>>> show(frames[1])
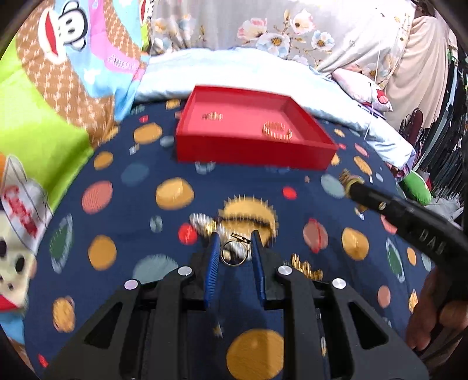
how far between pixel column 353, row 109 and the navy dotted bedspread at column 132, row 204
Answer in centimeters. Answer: 81.5
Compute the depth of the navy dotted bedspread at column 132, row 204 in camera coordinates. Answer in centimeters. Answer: 18.6
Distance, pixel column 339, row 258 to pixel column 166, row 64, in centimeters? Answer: 82.8
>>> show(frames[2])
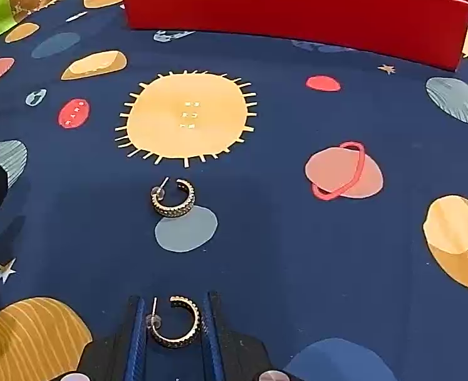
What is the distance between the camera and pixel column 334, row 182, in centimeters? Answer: 16.3
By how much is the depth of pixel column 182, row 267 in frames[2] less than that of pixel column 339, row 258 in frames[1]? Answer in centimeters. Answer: 3.7
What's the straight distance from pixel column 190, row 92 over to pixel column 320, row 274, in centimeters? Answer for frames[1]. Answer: 44.1
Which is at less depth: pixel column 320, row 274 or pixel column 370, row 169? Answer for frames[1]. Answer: pixel column 320, row 274
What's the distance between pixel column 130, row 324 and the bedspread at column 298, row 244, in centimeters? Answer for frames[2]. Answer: 7.0
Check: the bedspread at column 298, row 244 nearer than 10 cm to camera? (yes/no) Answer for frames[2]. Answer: No.
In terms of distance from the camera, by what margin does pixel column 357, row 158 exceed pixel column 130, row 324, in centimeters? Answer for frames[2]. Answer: 7.3
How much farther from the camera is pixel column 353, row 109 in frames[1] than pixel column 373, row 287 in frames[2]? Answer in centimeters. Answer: 44.9
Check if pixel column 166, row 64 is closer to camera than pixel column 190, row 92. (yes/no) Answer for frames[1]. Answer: No.
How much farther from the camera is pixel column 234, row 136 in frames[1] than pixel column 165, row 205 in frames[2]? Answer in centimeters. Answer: 6.0
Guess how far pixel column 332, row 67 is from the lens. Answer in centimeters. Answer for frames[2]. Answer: 22.1
